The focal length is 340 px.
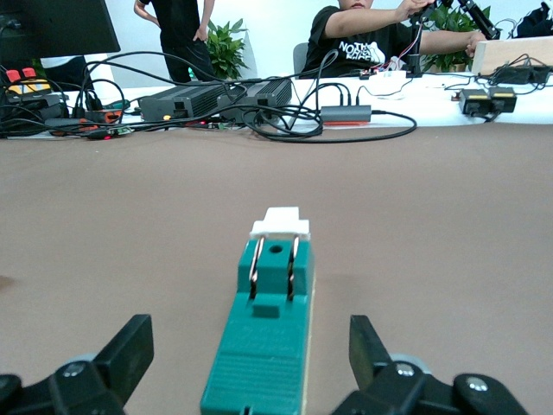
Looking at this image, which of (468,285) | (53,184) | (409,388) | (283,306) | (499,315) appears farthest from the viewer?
(53,184)

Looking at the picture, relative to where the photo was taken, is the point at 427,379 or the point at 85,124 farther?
the point at 85,124

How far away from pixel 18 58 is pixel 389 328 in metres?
0.99

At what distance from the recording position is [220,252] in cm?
28.8

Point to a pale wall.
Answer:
[276,22]

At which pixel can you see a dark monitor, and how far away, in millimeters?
(57, 25), 738 millimeters

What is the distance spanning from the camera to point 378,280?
9.57 inches

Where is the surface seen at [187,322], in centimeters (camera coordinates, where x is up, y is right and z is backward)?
(-7.3, -6.1, -22.1)

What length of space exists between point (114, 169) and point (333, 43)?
1321 mm

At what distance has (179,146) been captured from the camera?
56.3cm

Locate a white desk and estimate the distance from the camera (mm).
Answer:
(416, 90), 890 mm

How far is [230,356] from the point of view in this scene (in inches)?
6.30

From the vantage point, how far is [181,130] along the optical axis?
0.65 m

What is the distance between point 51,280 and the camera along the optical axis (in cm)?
27.0

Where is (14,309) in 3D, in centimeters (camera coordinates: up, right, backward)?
(-7.2, -19.4, -24.4)

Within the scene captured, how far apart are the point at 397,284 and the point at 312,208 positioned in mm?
130

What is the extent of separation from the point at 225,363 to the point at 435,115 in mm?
656

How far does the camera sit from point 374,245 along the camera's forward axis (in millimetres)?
281

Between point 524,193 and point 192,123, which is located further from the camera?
point 192,123

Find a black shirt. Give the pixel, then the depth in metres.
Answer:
[362,39], 1.532 metres

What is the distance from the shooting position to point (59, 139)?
2.201ft
